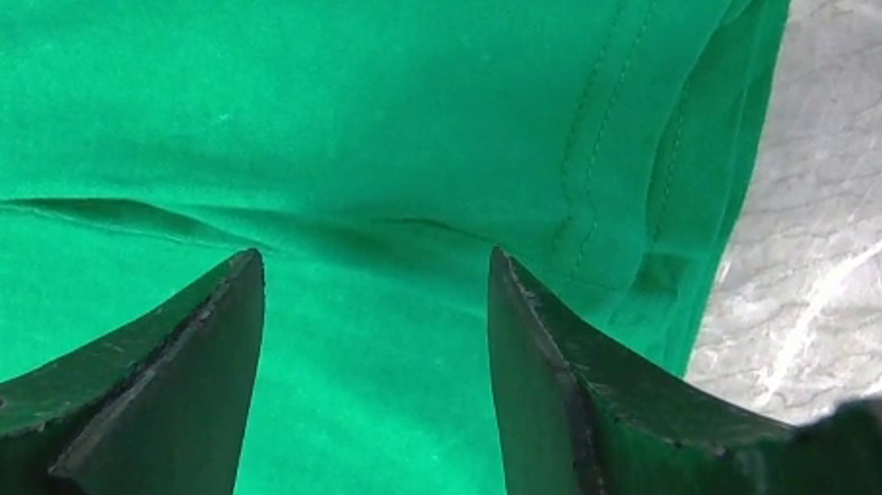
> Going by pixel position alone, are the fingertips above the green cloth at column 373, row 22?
No.
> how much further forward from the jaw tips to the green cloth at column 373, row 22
5.2cm.
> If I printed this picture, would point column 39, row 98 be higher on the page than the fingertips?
Yes.
